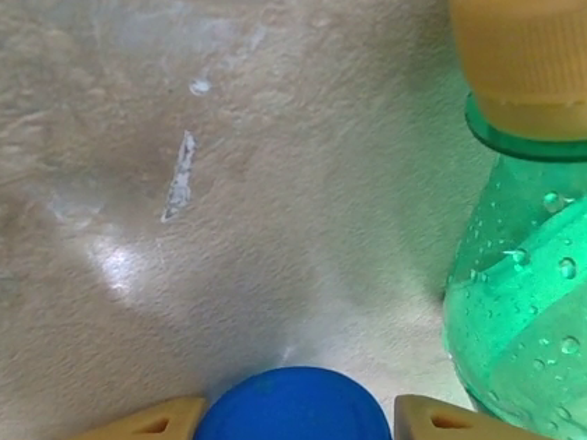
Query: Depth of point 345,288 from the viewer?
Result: About 0.095 m
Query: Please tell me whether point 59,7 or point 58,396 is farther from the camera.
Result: Point 58,396
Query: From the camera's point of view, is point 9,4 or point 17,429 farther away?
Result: Point 17,429
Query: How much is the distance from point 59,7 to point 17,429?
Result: About 0.058 m
